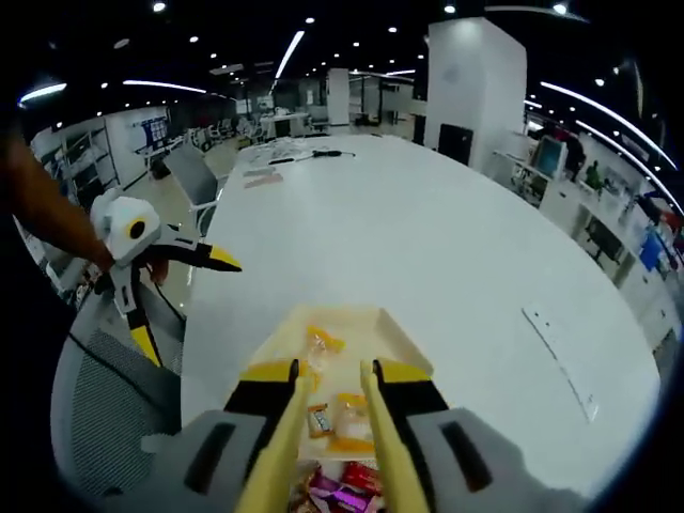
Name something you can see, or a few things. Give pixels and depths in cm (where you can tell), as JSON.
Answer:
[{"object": "white pillar", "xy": [475, 75]}, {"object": "chair", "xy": [107, 397]}, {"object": "tray", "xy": [401, 340], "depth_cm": 26.7}]

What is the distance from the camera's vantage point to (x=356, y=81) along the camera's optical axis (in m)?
4.706

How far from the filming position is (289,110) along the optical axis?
16.331 feet

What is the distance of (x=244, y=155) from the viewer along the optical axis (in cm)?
113.8

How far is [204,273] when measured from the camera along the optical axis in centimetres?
39.9

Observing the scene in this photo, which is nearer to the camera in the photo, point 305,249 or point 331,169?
point 305,249

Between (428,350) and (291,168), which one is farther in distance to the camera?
(291,168)

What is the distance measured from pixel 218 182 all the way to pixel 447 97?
112.62 inches

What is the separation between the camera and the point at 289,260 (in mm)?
426

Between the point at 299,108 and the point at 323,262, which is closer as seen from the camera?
the point at 323,262

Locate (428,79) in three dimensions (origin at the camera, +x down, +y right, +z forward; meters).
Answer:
(-2.694, 1.339, 2.297)

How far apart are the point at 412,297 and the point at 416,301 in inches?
0.43

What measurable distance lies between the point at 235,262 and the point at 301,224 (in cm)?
25.7

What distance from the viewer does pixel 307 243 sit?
46.6 centimetres

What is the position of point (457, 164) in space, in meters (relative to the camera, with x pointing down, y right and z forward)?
(-0.534, 0.658, 1.017)

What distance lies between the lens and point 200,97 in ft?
13.908

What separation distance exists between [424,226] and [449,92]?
2863mm

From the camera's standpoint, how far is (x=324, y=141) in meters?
1.311
